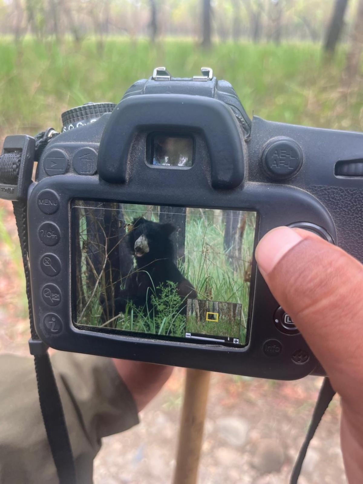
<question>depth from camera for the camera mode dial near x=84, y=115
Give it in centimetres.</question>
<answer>21.1</answer>
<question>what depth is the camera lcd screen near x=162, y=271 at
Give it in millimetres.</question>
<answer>202</answer>
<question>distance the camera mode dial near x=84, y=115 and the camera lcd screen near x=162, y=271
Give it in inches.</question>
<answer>2.6</answer>
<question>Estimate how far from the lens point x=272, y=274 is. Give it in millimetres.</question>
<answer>176</answer>
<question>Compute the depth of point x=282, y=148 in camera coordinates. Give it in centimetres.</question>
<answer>18.7</answer>
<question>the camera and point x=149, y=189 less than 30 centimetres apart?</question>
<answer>yep</answer>
